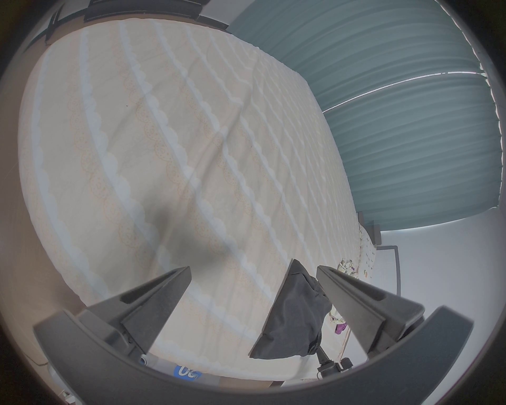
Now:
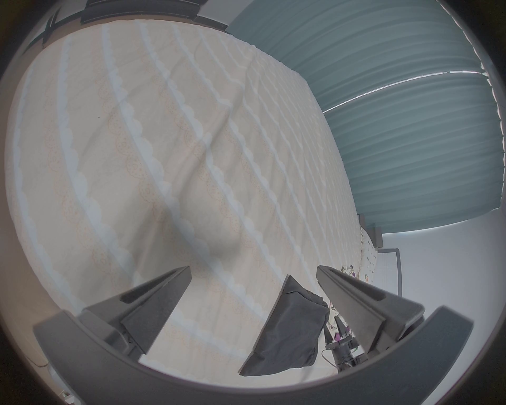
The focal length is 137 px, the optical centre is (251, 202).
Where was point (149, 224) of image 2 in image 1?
[174, 202]
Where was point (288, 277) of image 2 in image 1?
[293, 260]
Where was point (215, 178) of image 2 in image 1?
[231, 166]
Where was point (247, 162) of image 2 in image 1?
[256, 154]
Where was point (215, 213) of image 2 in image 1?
[230, 196]
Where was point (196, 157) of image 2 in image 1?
[214, 147]
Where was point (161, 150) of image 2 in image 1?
[185, 139]
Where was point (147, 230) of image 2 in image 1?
[172, 207]
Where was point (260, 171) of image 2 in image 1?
[267, 163]
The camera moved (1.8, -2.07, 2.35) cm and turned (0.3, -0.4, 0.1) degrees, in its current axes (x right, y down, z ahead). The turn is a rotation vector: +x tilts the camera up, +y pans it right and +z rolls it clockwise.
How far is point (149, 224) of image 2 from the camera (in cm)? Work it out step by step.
Same point in image 1: (174, 202)
Lens distortion: too large to triangulate
Depth: about 11.3 cm
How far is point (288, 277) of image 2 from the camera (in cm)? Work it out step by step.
Same point in image 1: (293, 260)
Lens distortion: too large to triangulate
Depth: about 24.1 cm
